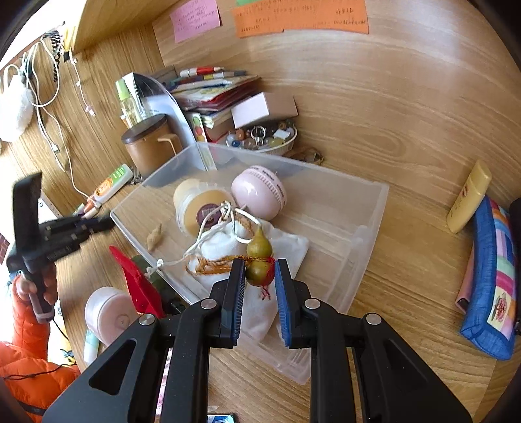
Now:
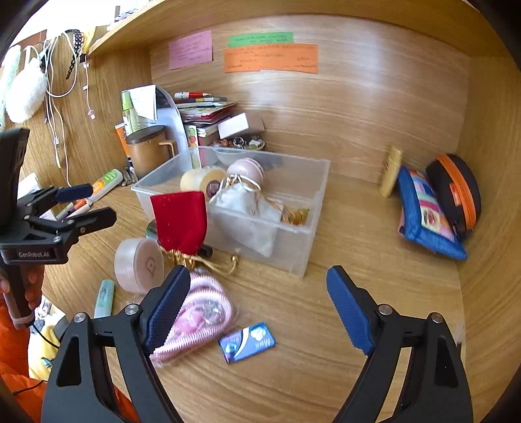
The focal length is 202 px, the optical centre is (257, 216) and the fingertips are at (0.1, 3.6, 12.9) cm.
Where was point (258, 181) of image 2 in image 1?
[272, 208]
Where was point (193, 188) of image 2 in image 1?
[178, 215]
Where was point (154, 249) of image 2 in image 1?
[127, 306]
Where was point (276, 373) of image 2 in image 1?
out of view
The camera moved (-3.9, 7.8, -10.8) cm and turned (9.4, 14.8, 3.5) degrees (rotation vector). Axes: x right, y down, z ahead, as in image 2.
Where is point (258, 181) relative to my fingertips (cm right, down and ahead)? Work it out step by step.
Same point in image 1: (272, 208)
Lens distortion: small
With the camera's turn undone = (272, 208) rotated by (-9.4, -14.8, -3.5) degrees = (220, 242)
Parallax in y = 242 - 181 = 61 px
Pixels from centre = 242 - 216 = 26 px
Depth = (focal length × move down - pixels from centre × move ahead) / parallax = (202 × 7.8 - 26 × (-10.8)) / 61 = (1575.6 - (-280.8)) / 61 = 1856.4 / 61 = 30.4 cm
Right of the camera = (x - centre x) × depth / focal length = (258 - 257) × 30.4 / 202 = 0.2 cm
Down from the camera = (y - centre y) × depth / focal length = (181 - 216) × 30.4 / 202 = -5.3 cm
Offset = (right, down, depth) - fingertips = (0.2, -5.3, 30.4) - (0.1, 3.6, 12.9) = (0.1, -8.9, 17.5) cm
If I closed now, would that point be between the fingertips? no
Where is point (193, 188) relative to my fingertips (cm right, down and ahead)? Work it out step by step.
Same point in image 1: (178, 215)
Lens distortion: small
With the camera's turn undone = (178, 215) rotated by (-9.4, -14.8, -3.5) degrees = (109, 259)
Parallax in x = 109 - 193 = -84 px
Pixels from centre = 109 - 257 = -148 px
Depth = (focal length × move right - pixels from centre × move ahead) / parallax = (202 × (-3.9) - (-148) × (-10.8)) / (-84) = (-787.8 - 1598.4) / (-84) = -2386.2 / (-84) = 28.4 cm
Right of the camera ≈ -9.4 cm
Down from the camera ≈ -4.1 cm
Offset = (right, down, depth) - fingertips = (-9.4, -4.1, 28.4) - (0.1, 3.6, 12.9) = (-9.5, -7.7, 15.5) cm
If I closed now, would that point be between the fingertips? no
